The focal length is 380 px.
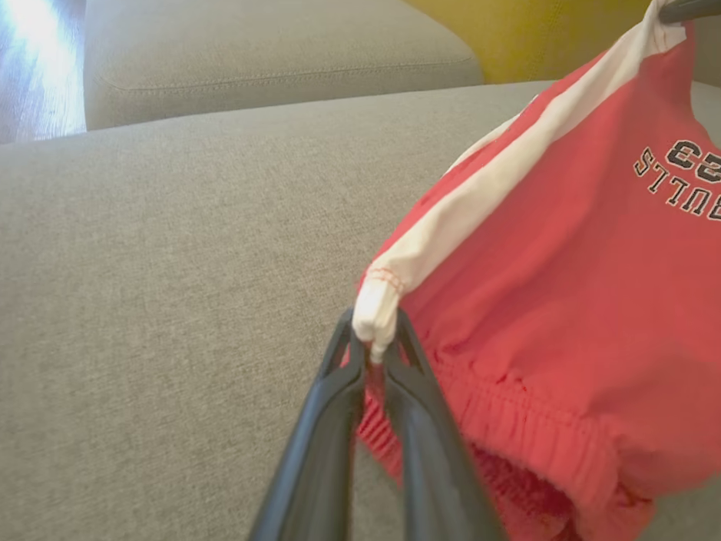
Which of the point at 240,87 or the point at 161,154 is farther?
the point at 240,87

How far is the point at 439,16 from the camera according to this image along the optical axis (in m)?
0.70

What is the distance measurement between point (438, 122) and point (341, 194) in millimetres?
129

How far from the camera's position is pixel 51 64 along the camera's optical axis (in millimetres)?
1253

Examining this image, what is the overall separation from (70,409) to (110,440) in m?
0.02

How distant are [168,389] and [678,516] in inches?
7.60

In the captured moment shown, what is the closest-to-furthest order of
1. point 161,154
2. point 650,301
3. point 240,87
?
point 650,301
point 161,154
point 240,87

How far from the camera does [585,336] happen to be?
0.486 ft

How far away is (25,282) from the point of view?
169 mm

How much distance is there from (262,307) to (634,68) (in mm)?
231

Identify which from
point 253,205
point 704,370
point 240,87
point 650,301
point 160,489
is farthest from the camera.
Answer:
point 240,87

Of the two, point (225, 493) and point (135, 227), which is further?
point (135, 227)

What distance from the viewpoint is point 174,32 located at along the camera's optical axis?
47.0 cm

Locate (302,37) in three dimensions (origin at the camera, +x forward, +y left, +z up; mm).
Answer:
(499, 76, 305)

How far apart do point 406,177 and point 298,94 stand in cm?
31.1

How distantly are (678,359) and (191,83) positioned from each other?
50.0cm

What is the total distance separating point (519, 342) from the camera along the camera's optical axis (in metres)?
0.14

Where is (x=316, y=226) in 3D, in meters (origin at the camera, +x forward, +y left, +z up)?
(0.203, 0.023, 0.024)

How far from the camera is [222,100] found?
0.45 metres

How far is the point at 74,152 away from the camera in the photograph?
0.827ft

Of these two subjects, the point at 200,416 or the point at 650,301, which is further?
the point at 650,301

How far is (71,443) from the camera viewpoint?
124mm

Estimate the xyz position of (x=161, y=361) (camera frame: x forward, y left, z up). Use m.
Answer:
(0.146, 0.077, -0.035)
